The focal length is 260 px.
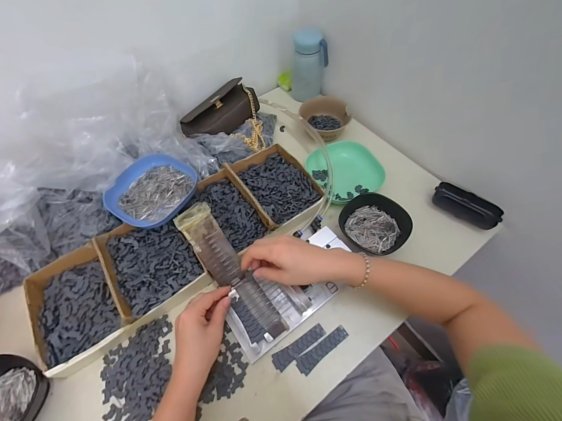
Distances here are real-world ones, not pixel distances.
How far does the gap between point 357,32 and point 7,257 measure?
810mm

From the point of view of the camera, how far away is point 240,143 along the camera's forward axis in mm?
546

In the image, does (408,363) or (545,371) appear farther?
(408,363)

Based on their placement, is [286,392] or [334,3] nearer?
[286,392]

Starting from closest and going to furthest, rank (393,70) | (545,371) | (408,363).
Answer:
1. (545,371)
2. (393,70)
3. (408,363)

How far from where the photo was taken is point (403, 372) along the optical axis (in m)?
0.834

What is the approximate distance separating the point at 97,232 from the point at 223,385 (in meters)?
0.318

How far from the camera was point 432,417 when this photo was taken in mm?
725

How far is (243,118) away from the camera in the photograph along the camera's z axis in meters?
0.577

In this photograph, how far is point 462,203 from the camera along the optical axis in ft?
1.571

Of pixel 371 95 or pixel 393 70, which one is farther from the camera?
pixel 371 95

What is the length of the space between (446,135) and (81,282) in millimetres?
695

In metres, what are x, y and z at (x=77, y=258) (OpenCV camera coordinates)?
(-0.346, 0.082, 0.447)

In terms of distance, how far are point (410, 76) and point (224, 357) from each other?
0.622 metres

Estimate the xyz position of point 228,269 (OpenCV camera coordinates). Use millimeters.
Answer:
(-82, 92, 409)

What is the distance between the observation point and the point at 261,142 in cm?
55.4

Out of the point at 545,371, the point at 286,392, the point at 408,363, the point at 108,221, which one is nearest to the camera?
the point at 545,371

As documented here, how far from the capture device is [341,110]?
589 mm

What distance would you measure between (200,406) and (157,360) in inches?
3.45

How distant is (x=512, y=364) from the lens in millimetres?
252

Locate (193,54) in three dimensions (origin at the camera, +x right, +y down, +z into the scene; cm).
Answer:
(-19.2, -34.4, 57.9)

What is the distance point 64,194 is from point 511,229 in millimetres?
758

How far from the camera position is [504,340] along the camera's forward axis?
29.4 cm
